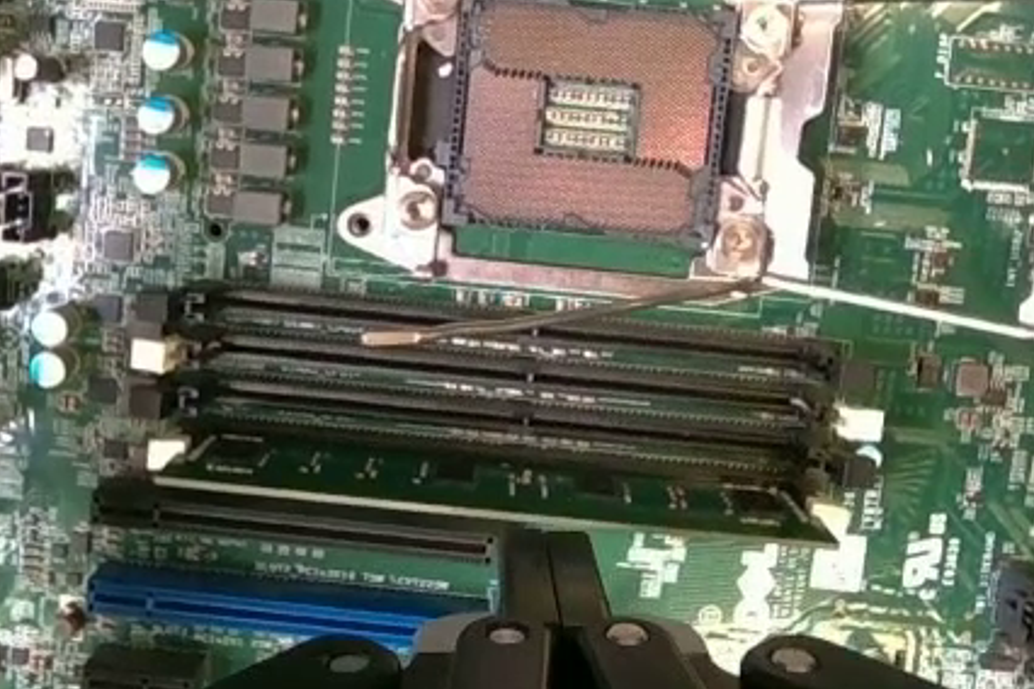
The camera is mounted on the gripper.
What's the minimum gripper opening that fits around the CPU socket? No need to be exact. Tell me briefly.
=> Roughly 6 centimeters.
In this picture, how far from the camera is the CPU socket? No need to be exact. Tell me briefly.
=> That's 21 centimeters.
